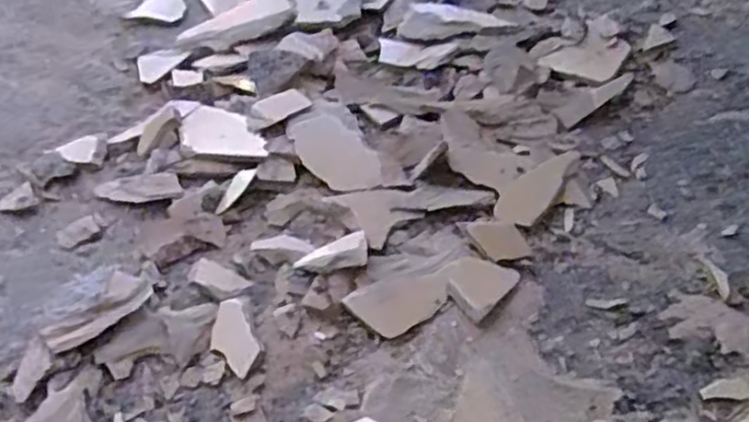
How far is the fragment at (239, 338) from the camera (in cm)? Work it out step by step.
Endpoints: (220, 302), (246, 377)
Physical size ≈ 7.3 cm
Size in pixels = √((246 - 220)² + (377 - 302)²) = 79 px
Focal length ≈ 730 px
Distance from the camera = focal length × physical size / size in pixels = 730 × 7.3 / 79 = 67.5 cm
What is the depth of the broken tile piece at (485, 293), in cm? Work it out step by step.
Endpoints: (516, 270), (468, 318)
Physical size ≈ 6.2 cm
Size in pixels = √((516 - 468)² + (318 - 270)²) = 68 px
Distance from the camera = focal length × physical size / size in pixels = 730 × 6.2 / 68 = 66.6 cm
